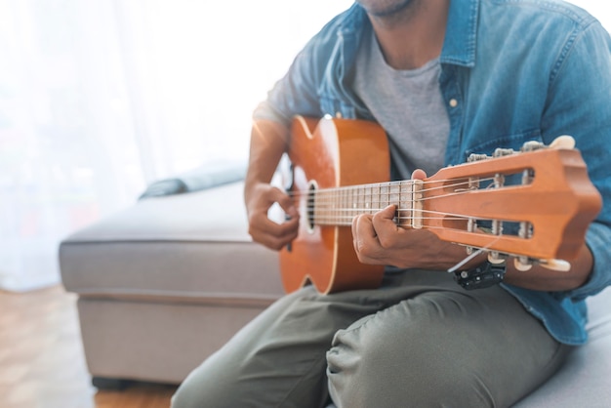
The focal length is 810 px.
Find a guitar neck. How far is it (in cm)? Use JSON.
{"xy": [367, 202], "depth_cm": 155.7}
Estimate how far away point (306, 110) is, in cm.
214.5
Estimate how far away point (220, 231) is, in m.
2.283
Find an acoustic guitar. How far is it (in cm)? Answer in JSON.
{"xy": [441, 204], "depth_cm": 130.7}
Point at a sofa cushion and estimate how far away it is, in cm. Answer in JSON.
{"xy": [173, 251], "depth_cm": 228.8}
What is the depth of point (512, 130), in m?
1.571
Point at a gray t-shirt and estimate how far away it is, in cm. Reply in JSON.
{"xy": [405, 109], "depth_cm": 174.0}
